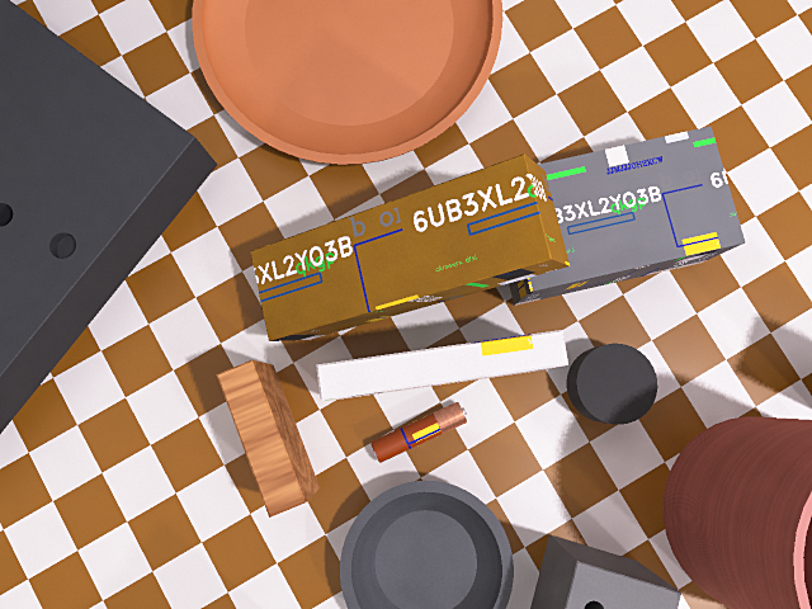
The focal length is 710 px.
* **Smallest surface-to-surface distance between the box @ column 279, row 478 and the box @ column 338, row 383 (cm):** 2.1
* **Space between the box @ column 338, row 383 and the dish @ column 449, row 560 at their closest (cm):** 4.0
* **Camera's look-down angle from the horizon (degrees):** 83
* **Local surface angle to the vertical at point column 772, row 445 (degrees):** 0
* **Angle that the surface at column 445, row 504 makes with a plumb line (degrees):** 40
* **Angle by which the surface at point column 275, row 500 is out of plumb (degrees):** 90
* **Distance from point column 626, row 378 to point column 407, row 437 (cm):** 10.0
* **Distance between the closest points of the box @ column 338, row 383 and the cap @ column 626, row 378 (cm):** 1.3
